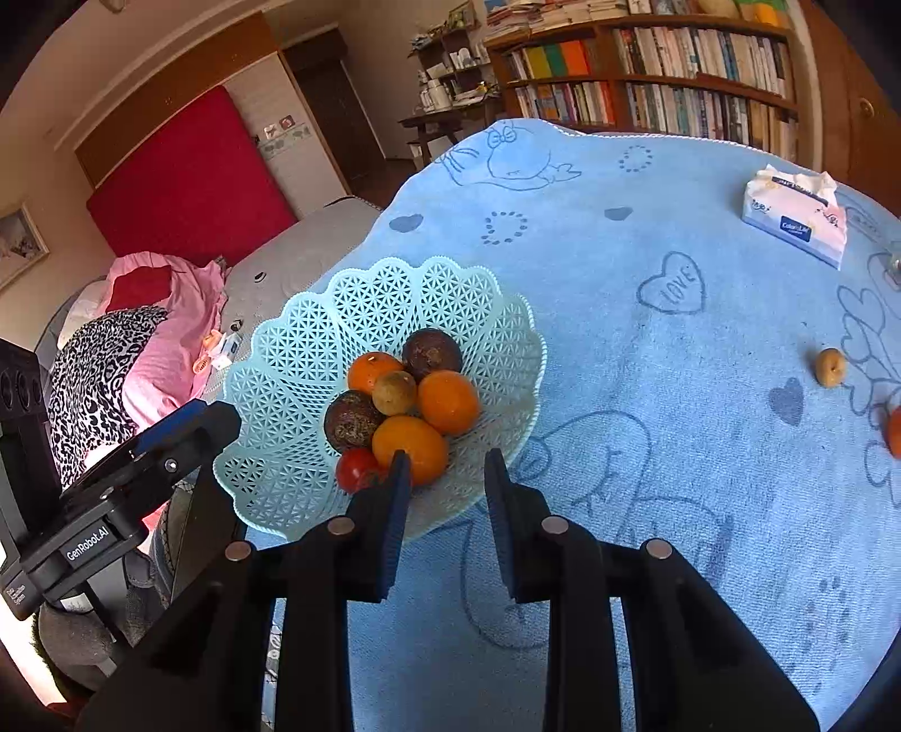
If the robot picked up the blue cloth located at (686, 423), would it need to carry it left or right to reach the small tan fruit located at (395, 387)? left
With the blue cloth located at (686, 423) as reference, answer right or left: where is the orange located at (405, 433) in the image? left
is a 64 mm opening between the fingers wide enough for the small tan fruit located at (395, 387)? Yes
